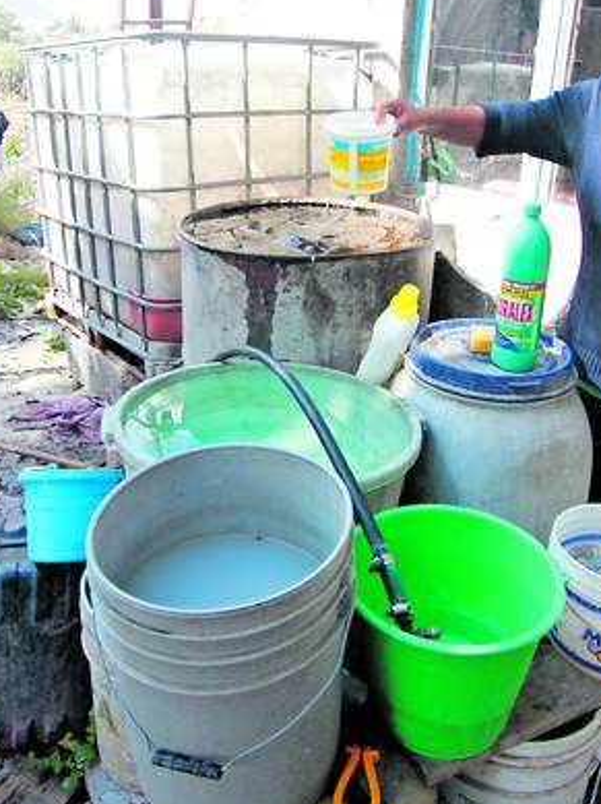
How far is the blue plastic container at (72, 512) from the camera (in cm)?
196.5
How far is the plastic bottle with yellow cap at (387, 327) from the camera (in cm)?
238.9
